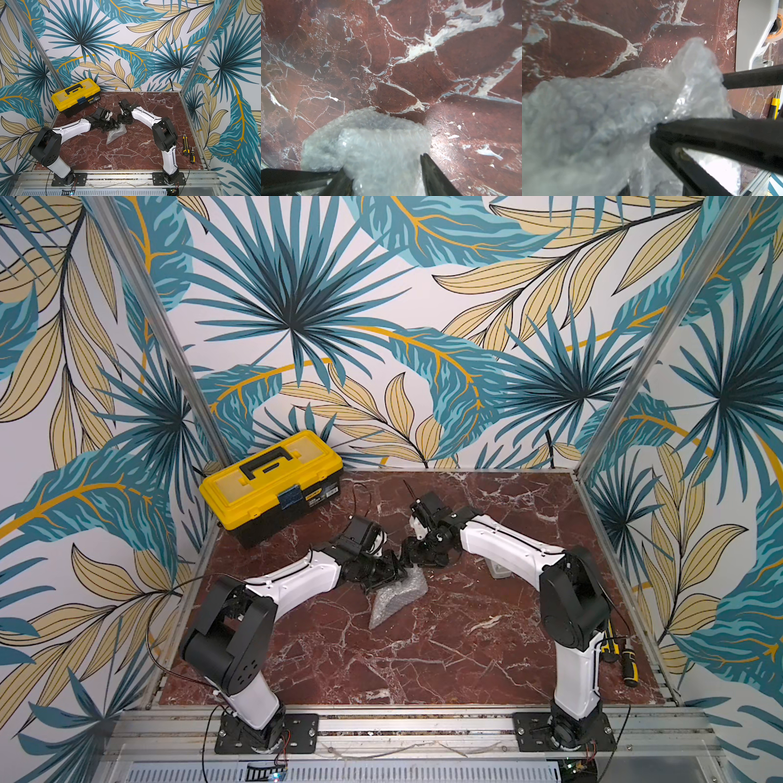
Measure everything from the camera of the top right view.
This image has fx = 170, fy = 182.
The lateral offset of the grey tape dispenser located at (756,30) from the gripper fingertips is 15.5 centimeters right.
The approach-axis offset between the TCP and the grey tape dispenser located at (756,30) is 21.1 centimeters.
